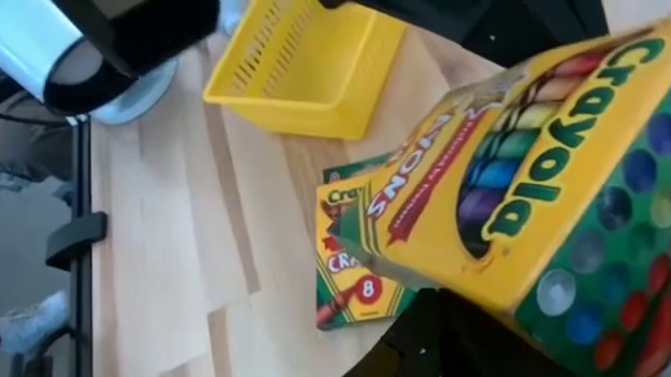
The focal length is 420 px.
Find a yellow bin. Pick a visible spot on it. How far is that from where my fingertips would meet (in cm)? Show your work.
Where the fingertips would meet: at (439, 303), depth ≈ 10.9 cm
Yellow bin: at (301, 73), depth ≈ 35.2 cm
Ahead = object depth - fingertip depth = 35.2 - 10.9 = 24.3 cm
Right of the fingertips ≈ -9.2 cm
Down from the fingertips ≈ -15.1 cm
Straight-line distance = √(ahead² + right² + down²) = √(24.3² + (-9.2)² + (-15.1)²) = 30.1 cm
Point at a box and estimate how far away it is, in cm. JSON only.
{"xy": [545, 205], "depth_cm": 8.0}
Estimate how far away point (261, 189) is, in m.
0.320
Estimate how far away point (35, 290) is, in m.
0.348
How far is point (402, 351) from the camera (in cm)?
7.0
